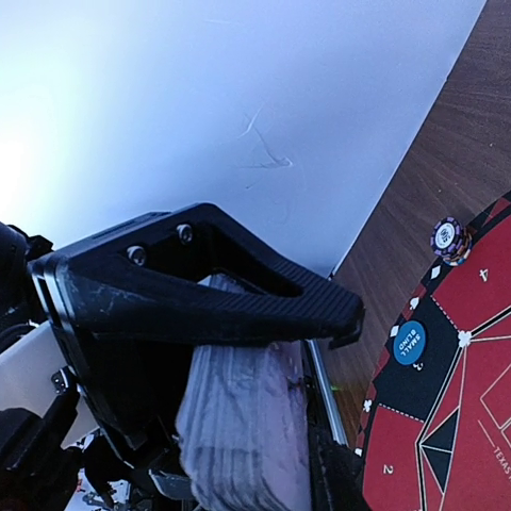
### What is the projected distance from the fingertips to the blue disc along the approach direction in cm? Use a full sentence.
Counting only the direction the gripper points, the blue disc is ahead of the jaw tips by 23.1 cm.

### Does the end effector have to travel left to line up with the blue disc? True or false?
false

